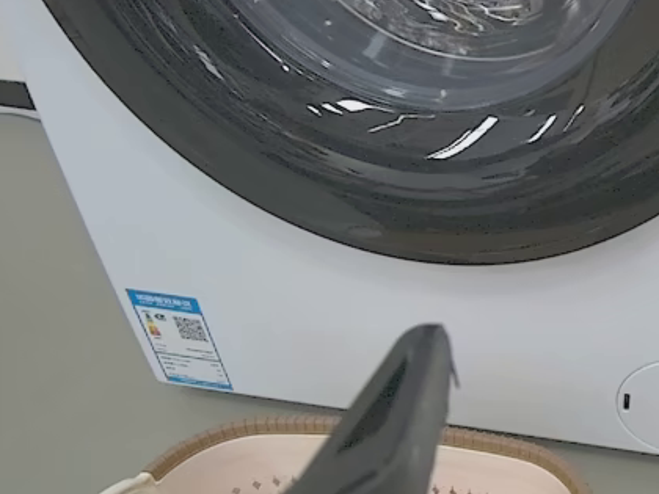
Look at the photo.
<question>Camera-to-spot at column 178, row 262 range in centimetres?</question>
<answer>70.4 cm</answer>
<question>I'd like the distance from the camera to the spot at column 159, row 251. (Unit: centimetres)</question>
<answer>70.3 cm</answer>
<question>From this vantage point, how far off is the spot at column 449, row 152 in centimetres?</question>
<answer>50.8 cm</answer>
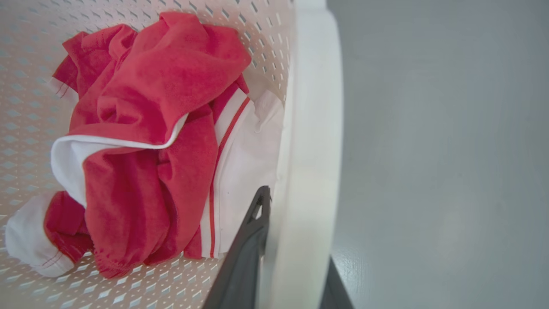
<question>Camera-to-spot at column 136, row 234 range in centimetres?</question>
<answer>14.5 cm</answer>
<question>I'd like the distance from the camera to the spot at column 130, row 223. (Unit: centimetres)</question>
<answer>14.1 cm</answer>
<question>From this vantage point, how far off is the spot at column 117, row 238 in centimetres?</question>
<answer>14.0 cm</answer>
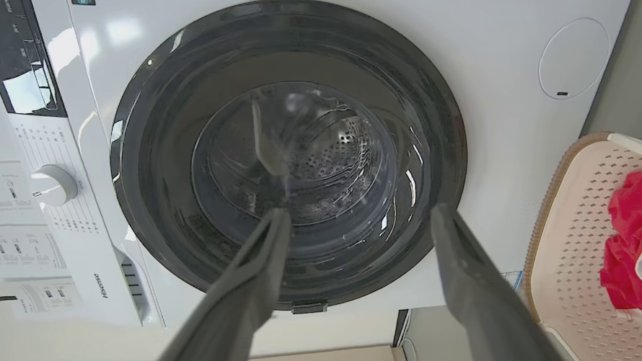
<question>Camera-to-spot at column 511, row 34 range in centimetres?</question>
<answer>41.2 cm</answer>
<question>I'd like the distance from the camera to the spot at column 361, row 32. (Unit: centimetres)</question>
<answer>40.0 cm</answer>
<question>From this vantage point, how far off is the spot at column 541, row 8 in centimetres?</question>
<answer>39.5 cm</answer>
